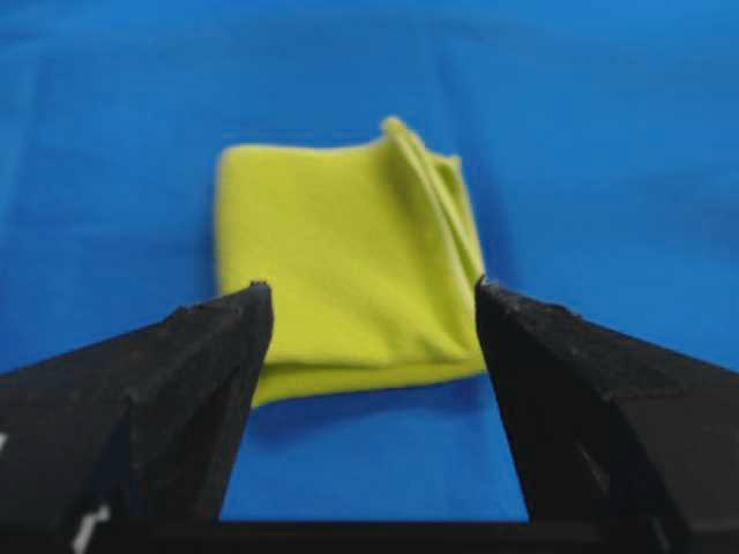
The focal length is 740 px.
[INFO] the towel at pixel (341, 260) depth from viewpoint: 37.6 centimeters
[INFO] pixel (255, 46) depth value: 51.4 centimeters
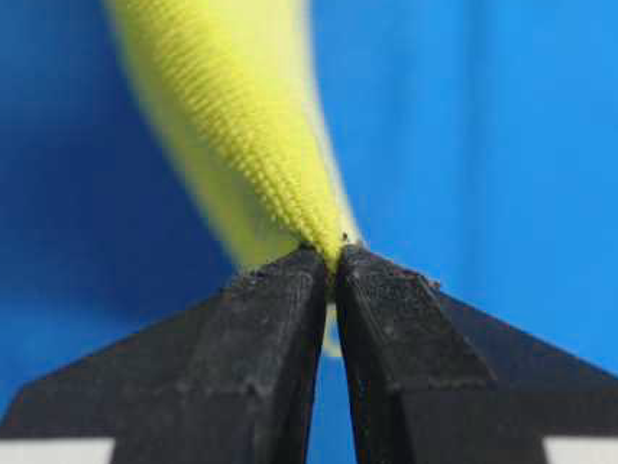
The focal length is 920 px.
[INFO] pixel (12, 374) depth from viewpoint: 29.3 centimeters
[INFO] pixel (22, 271) depth value: 30.4 centimeters
